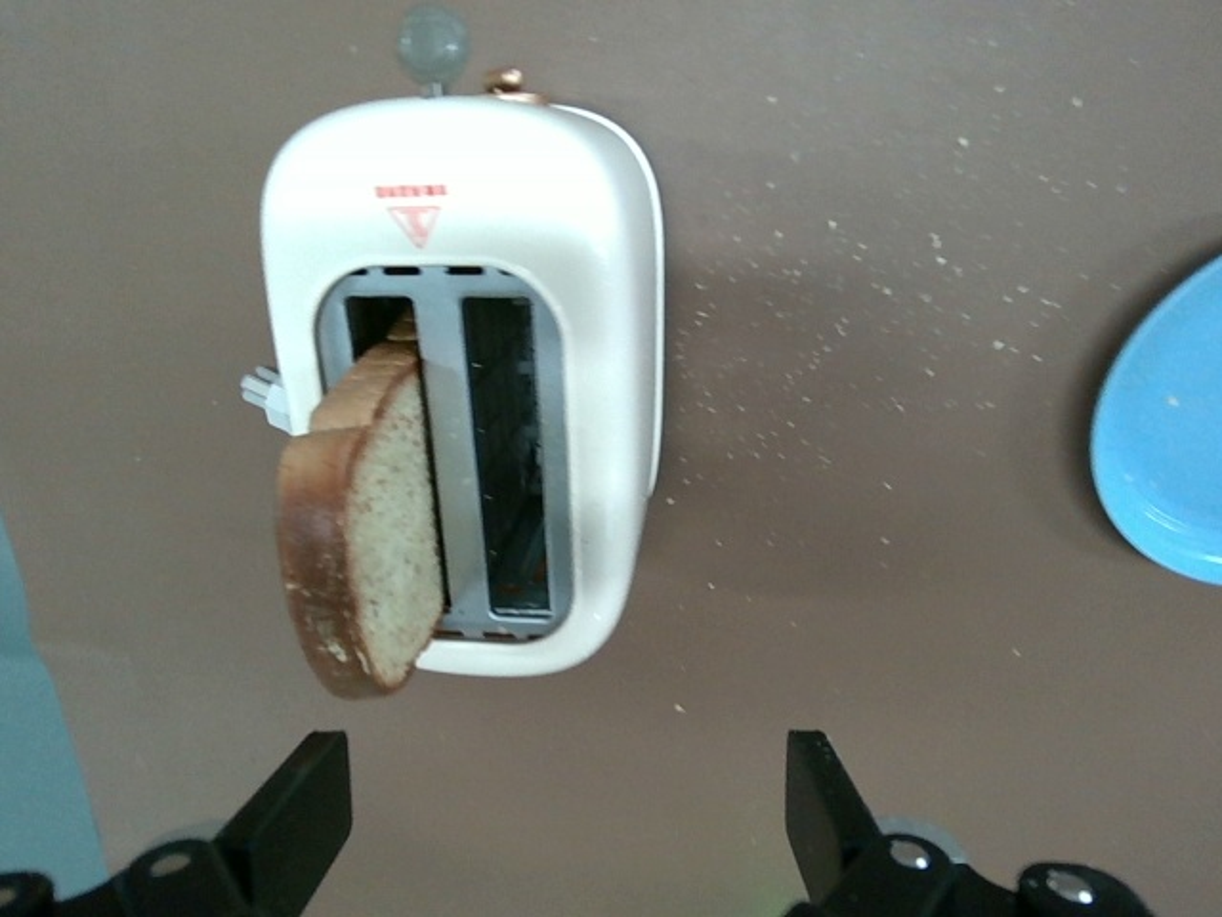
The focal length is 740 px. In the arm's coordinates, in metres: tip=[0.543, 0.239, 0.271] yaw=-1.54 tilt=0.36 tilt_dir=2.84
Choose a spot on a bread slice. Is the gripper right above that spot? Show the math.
Bread slice: at (358, 539)
Spot straight below the gripper: (629, 493)
Offset right in the picture ≈ -0.075 m
Offset up in the picture ≈ 0.015 m (measured in the arm's xy plane; from this camera angle, the point appears below the landing spot)
Picture right, in the arm's axes = (cos(yaw), sin(yaw)) = (cos(-1.54), sin(-1.54)) = (0.031, -1.000)
Picture up, in the arm's axes = (-sin(yaw), cos(yaw)) = (1.000, 0.031)
Move = offset right * picture right + offset up * picture up = -0.075 * (0.031, -1.000) + 0.015 * (1.000, 0.031) = (0.013, 0.075) m
Goal = tip + move = (0.543, 0.239) + (0.013, 0.075) = (0.556, 0.314) m
Length of the move = sqrt(0.013^2 + 0.075^2) = 0.076 m
Lined up (within 0.02 m)? 0.076 >= 0.02, so no
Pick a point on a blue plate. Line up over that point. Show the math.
Blue plate: at (1156, 438)
Spot straight below the gripper: (629, 493)
Offset right in the picture ≈ 0.268 m
Offset up in the picture ≈ -0.029 m (measured in the arm's xy plane; from this camera angle, the point appears above the landing spot)
Picture right, in the arm's axes = (cos(yaw), sin(yaw)) = (cos(-1.54), sin(-1.54)) = (0.031, -1.000)
Picture up, in the arm's axes = (-sin(yaw), cos(yaw)) = (1.000, 0.031)
Move = offset right * picture right + offset up * picture up = 0.268 * (0.031, -1.000) + (-0.029) * (1.000, 0.031) = (-0.021, -0.269) m
Goal = tip + move = (0.543, 0.239) + (-0.021, -0.269) = (0.522, -0.030) m
Length of the move = sqrt((-0.021)^2 + (-0.269)^2) = 0.270 m
Lined up already (within 0.02 m)? 0.270 >= 0.02, so no
